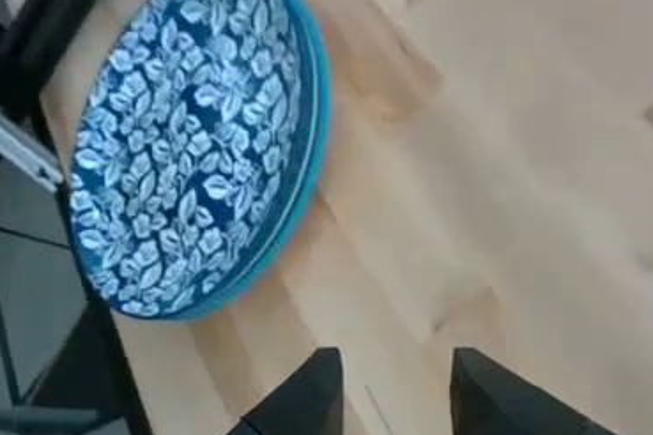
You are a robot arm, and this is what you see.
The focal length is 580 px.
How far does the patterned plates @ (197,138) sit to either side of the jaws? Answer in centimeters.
10.8 to the left

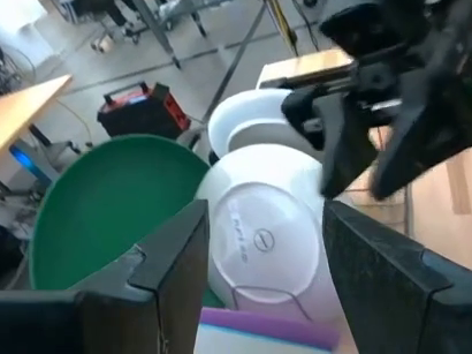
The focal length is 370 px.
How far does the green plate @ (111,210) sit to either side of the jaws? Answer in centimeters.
15.3 to the left

